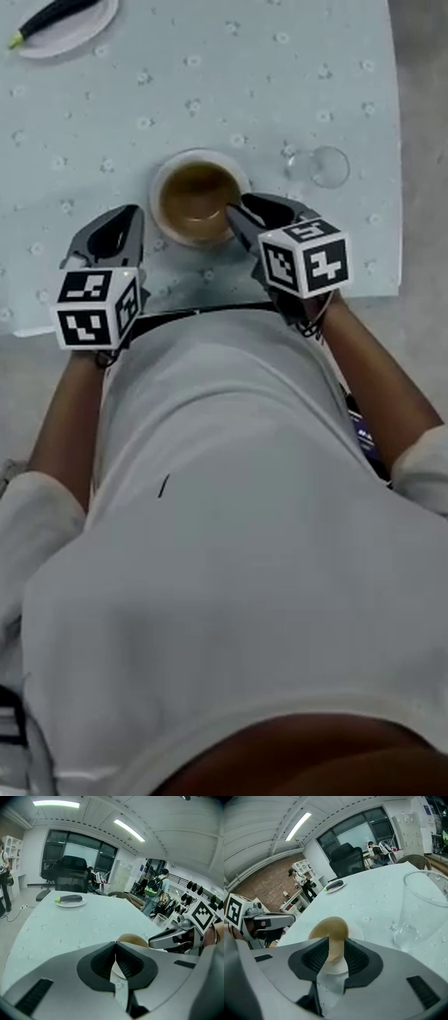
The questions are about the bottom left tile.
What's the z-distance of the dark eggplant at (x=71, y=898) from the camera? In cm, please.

roughly 34.5cm

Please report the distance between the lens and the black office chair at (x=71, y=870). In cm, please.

roughly 70.9cm

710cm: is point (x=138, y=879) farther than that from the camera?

nope

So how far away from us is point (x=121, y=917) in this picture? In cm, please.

roughly 38.8cm

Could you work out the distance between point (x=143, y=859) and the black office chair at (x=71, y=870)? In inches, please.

roughly 191.0in

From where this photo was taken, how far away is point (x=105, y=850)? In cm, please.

roughly 284.3cm

